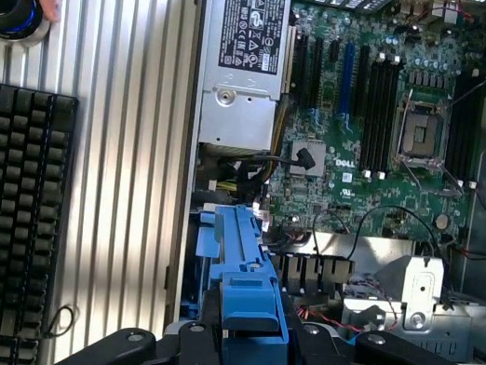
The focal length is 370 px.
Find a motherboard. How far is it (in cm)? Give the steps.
Location: (378, 78)
Opposite edges: (367, 212), (394, 9)
Span in pixels = √((394 − 367)² + (212 − 9)²) = 205 px
Actual span ≈ 26.5 cm
Depth = focal length × actual span / span in pixels = 370 × 26.5 / 205 = 47.8 cm
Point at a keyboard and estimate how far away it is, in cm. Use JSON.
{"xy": [11, 155], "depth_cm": 41.3}
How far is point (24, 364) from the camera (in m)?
0.430
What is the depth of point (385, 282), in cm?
44.8
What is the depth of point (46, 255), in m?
0.429
